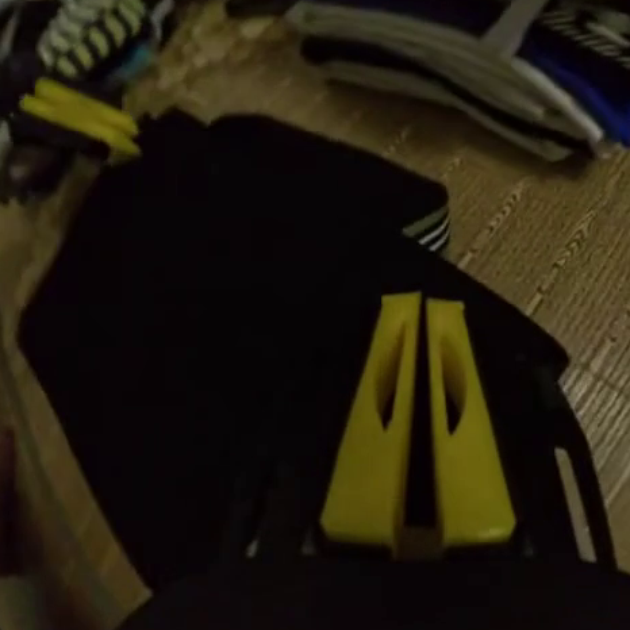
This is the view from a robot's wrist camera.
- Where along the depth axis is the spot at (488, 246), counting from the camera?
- Estimated at 22.7 cm.
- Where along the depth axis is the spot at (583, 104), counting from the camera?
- Estimated at 15.1 cm.
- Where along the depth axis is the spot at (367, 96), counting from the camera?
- Estimated at 30.0 cm.
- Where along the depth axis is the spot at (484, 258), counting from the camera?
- Estimated at 22.6 cm.
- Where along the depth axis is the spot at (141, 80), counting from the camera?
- Estimated at 48.8 cm.
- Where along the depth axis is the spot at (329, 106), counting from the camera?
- Estimated at 31.4 cm.
